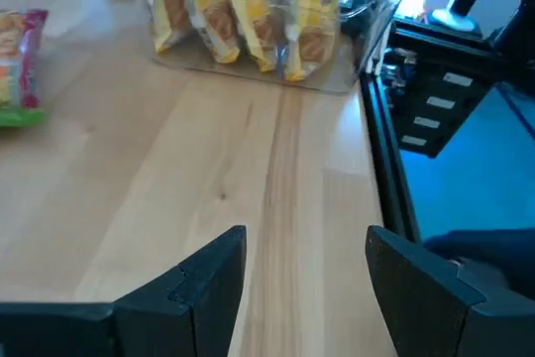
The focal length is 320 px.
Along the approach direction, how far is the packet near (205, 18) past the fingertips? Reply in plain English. Estimated 0.256 m.
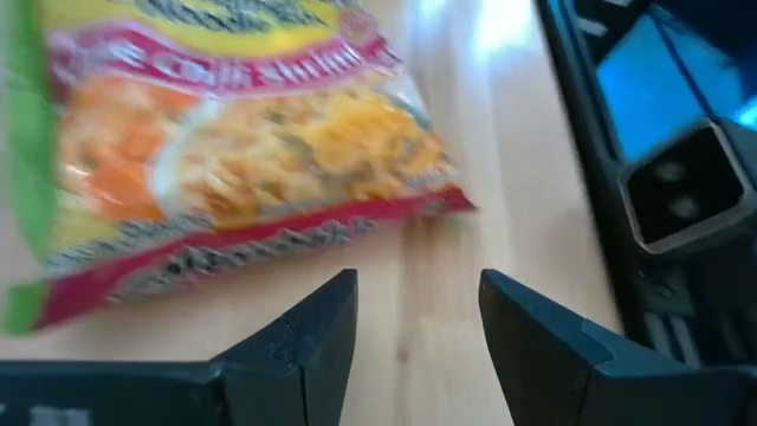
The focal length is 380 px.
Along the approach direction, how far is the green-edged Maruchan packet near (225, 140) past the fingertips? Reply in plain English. Estimated 0.026 m.
